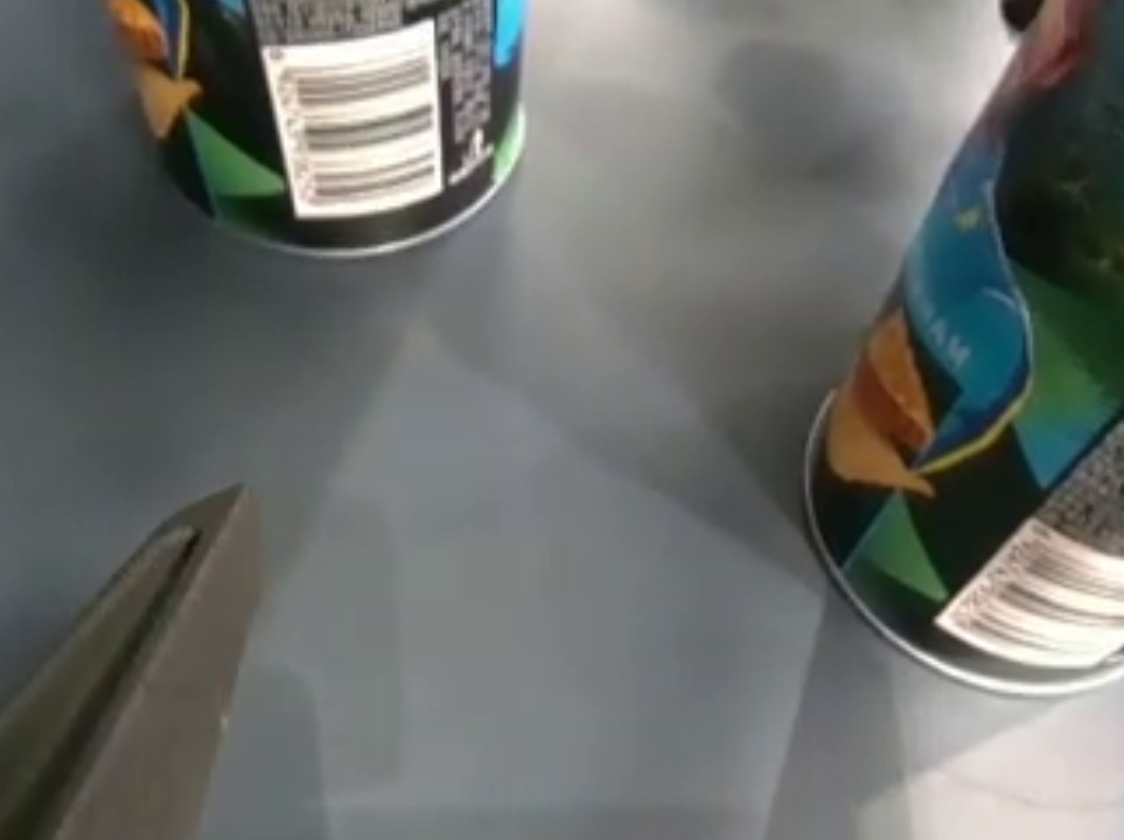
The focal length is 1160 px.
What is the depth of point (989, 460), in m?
0.142
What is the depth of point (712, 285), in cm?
20.4
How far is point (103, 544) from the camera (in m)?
0.174
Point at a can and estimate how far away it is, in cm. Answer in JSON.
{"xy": [330, 43], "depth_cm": 16.0}
